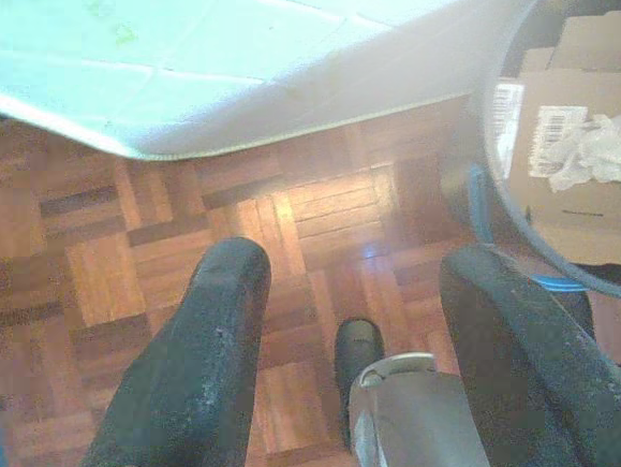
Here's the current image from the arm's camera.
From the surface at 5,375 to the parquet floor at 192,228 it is 36.6 centimetres.
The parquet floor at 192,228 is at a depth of 64.1 centimetres.
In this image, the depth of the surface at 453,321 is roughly 10.0 centimetres.
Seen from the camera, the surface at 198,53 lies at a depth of 31.0 centimetres.
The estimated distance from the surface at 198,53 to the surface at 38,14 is 10.3 centimetres.
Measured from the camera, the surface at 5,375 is 66.2 centimetres away.
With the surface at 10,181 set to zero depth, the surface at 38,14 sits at -42.9 centimetres.
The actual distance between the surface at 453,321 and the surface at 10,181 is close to 74.5 centimetres.
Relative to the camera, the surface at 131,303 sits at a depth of 65.0 centimetres.
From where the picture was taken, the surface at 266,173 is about 63.1 centimetres away.
